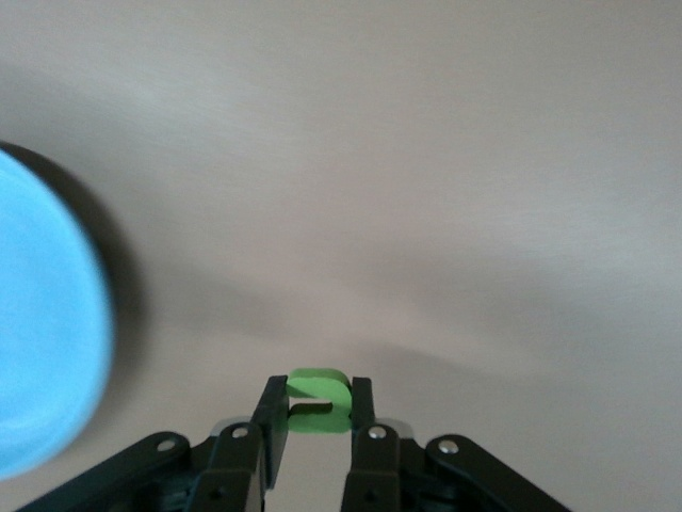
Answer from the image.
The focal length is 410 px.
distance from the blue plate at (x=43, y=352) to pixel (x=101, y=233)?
about 8.0 centimeters
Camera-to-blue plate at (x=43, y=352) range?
about 23.9 centimeters
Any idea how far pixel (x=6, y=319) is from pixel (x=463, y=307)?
about 26.2 centimeters
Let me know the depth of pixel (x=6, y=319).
about 23.7 centimeters
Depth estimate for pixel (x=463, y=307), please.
about 23.2 centimeters
